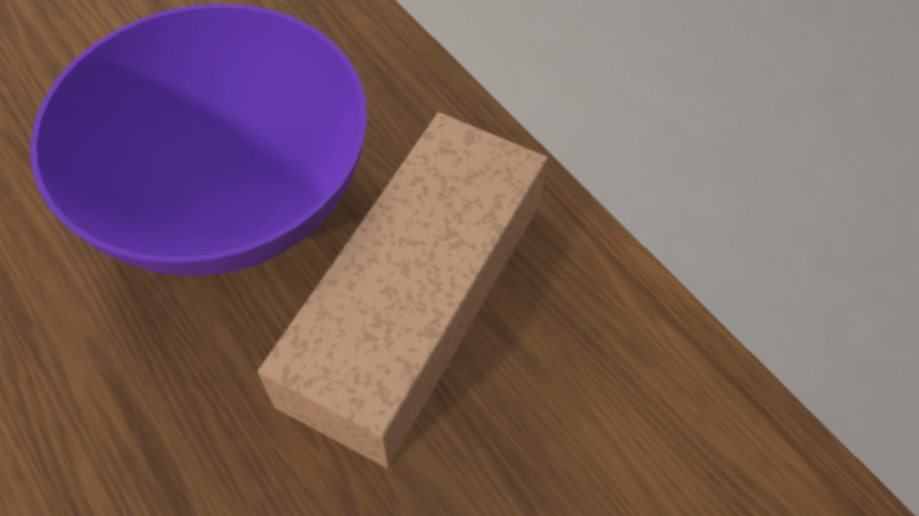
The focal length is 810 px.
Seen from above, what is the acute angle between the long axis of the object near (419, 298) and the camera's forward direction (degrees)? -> 25°
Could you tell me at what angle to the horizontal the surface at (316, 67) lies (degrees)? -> 68°
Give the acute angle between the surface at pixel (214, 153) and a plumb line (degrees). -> 90°
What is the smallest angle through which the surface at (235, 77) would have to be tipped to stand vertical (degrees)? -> 39°
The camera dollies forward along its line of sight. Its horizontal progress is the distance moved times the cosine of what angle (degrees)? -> 59°
